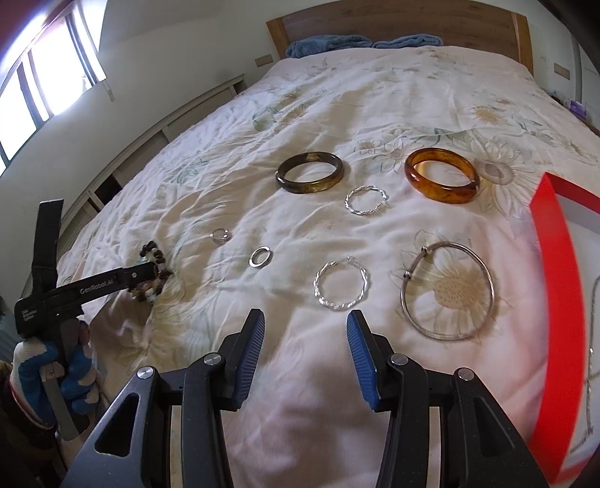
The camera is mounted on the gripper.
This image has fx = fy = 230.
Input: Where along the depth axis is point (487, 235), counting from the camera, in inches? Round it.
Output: 5 inches
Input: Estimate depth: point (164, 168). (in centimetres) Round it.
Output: 49 centimetres
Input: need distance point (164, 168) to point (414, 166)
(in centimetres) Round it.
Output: 58 centimetres
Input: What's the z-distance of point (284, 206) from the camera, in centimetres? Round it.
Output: 23 centimetres
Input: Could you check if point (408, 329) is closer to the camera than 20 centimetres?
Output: yes
